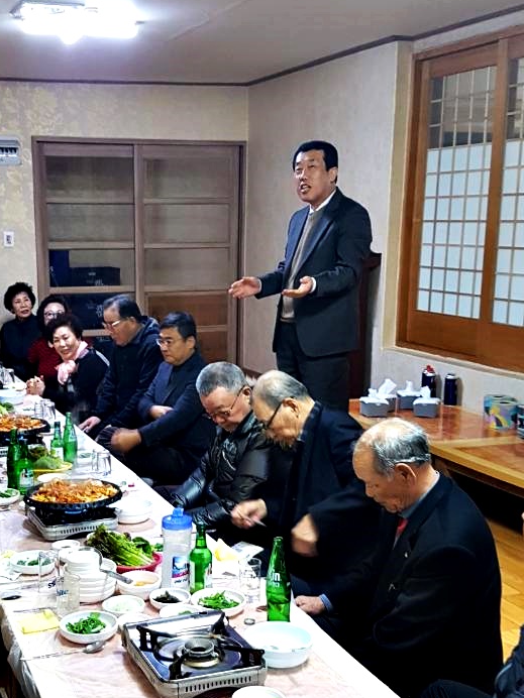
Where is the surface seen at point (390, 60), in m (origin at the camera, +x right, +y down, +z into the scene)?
(0.81, -1.84, 6.47)

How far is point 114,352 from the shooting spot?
18.4 feet

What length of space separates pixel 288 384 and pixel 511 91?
10.7 ft

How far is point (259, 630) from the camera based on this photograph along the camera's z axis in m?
2.28

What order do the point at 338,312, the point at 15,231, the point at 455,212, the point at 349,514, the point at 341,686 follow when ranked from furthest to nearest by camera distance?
the point at 15,231, the point at 455,212, the point at 338,312, the point at 349,514, the point at 341,686

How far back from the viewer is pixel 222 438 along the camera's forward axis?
144 inches

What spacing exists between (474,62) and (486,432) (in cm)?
224

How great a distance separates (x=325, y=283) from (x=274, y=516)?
1.57 m

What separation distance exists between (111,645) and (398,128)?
4.93 metres

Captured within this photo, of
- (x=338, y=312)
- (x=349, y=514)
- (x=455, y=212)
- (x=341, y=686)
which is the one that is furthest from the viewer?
(x=455, y=212)

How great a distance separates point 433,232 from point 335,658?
4670 millimetres

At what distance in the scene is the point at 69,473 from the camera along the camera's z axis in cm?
372

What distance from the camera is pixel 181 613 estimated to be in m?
2.34

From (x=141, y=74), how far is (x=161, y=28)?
1.99 metres

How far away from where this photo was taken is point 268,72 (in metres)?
7.88

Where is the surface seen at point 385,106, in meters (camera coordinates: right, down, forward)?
(0.80, -1.57, 6.57)

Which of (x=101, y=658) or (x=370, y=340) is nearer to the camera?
(x=101, y=658)

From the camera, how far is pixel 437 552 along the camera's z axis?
94.2 inches

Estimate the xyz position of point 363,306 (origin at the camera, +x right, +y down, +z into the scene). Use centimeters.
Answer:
(71, -29, 686)

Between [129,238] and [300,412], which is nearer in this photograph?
[300,412]

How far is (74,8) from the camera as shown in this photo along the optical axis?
210 inches

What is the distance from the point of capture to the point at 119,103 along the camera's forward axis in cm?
837

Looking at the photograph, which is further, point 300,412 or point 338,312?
point 338,312
